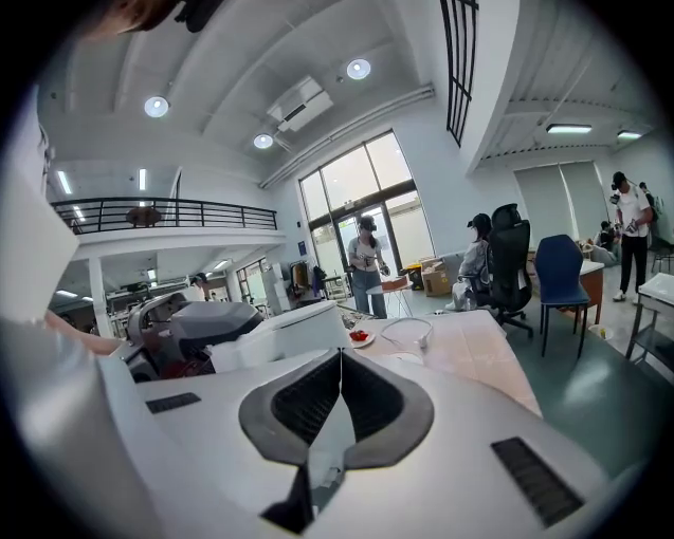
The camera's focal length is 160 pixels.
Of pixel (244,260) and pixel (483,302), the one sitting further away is pixel (244,260).
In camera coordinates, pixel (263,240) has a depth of 4.88 meters.
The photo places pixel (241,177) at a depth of 4.54 meters.
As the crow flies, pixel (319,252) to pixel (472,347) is 5.06 meters.
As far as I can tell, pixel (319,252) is 5.26 meters from the camera.
